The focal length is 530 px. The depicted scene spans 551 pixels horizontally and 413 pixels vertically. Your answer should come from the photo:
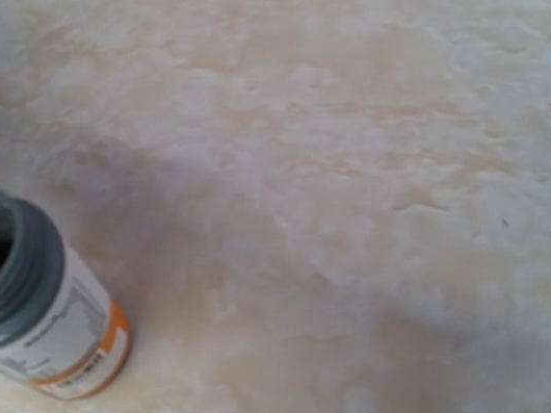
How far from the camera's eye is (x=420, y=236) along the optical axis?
249mm

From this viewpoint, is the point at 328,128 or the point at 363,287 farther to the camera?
the point at 328,128

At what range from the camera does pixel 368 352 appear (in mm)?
223

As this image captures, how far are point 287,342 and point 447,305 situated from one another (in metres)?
0.074

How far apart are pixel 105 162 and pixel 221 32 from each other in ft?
0.364

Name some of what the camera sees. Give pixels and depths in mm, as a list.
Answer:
- white label (68,329): 164 mm
- bench (359,158): 271 mm
- bottle (21,303): 139 mm

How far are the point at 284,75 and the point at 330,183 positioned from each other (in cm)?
7.6

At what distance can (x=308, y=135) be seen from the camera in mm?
278

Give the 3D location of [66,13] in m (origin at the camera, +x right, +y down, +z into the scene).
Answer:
(-0.142, -0.132, 0.332)

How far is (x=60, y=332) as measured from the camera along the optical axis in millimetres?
160

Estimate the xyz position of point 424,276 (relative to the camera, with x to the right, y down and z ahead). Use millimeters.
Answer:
(69, 32, 239)

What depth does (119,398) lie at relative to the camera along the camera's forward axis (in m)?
0.214

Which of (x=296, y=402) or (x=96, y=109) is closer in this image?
(x=296, y=402)

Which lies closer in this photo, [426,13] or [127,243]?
[127,243]

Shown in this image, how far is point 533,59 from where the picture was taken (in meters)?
0.303

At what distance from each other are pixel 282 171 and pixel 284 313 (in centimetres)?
7.4

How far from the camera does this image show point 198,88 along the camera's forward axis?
29.5 centimetres

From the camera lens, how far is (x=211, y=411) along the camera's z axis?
21.2cm
